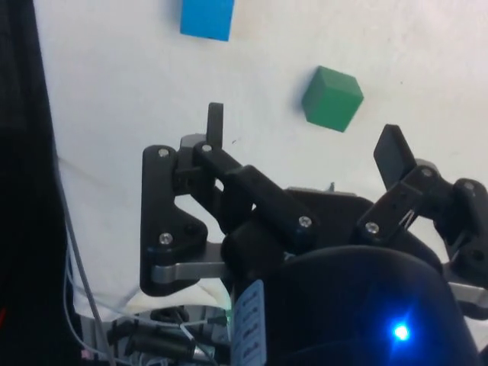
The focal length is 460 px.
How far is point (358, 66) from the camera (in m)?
0.550
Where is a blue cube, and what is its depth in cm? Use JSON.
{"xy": [207, 18], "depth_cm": 46.0}
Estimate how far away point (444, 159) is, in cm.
64.4
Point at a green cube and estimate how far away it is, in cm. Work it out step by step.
Position in the image: (333, 98)
Edge pixels: (319, 125), (344, 73)
Apparent size = sqrt((344 - 319)^2 + (125 - 73)^2) = 58 px
Actual size: about 6.9 cm
Distance = focal length * actual size / apparent size = 460 * 6.9 / 58 = 54.7 cm
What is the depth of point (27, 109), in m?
1.321
